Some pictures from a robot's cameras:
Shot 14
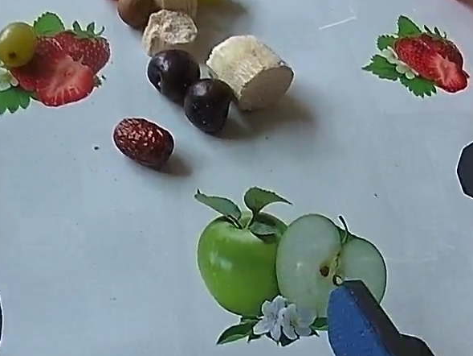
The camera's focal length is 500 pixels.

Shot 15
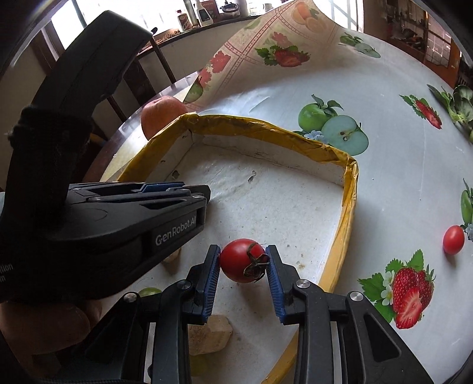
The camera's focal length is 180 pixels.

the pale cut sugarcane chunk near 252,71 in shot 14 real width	1.2 inches
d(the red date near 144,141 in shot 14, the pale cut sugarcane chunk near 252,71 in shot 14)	2.6 inches
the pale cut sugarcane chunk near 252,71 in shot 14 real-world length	1.8 inches
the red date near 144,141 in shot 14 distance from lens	9.3 inches
